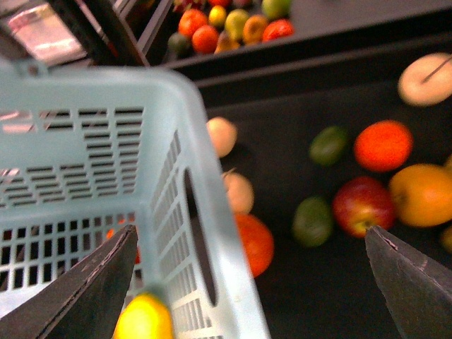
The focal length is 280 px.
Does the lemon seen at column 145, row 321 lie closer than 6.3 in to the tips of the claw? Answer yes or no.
no

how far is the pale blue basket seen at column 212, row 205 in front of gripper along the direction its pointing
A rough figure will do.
Around 3 in to go.

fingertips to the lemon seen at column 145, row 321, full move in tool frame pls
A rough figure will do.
It's 4 in left, 8 in down and 4 in forward.

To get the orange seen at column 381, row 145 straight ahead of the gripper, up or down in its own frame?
You'd move down.

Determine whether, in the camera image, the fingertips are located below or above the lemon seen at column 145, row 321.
In the camera image, the fingertips are above the lemon seen at column 145, row 321.

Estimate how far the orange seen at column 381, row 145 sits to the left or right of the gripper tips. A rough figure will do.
From here, 9 in right.

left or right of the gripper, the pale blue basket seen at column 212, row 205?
Looks like left.

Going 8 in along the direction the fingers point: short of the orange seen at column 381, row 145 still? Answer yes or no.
yes

